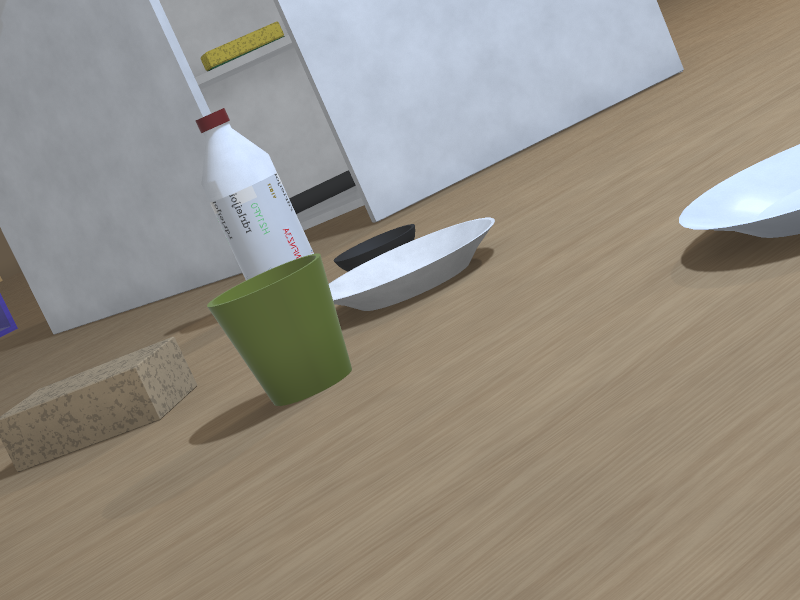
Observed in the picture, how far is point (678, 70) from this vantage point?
5.620 feet

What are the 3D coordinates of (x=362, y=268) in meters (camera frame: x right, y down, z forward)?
(-0.031, -0.026, 1.148)

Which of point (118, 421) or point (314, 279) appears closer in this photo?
point (314, 279)

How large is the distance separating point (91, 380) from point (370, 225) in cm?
60.8

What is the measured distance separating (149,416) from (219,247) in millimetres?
672

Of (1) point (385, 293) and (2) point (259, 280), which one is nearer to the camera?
(2) point (259, 280)

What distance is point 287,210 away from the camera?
131.3cm

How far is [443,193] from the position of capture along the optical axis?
1.580m

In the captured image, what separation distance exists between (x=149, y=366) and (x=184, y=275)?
2.324ft

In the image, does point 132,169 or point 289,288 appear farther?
point 132,169

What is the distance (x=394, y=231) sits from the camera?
4.176 feet

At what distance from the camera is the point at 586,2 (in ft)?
5.463

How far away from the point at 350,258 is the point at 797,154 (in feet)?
1.528

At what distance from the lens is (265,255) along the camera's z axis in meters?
1.302

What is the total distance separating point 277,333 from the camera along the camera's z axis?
2.803 ft

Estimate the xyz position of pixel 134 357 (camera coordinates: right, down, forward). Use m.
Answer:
(-0.199, 0.043, 1.046)

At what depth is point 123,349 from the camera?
147.1cm

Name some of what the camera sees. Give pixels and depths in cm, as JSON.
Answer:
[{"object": "bowl", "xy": [354, 261], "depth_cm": 121.4}, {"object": "plate", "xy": [408, 262], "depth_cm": 114.3}]
